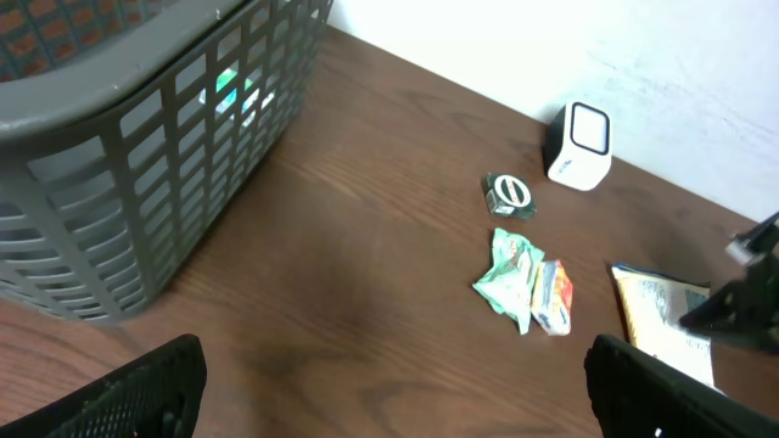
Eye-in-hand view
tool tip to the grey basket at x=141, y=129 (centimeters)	16
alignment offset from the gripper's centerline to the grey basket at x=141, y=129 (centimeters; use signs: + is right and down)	[-11, -3]
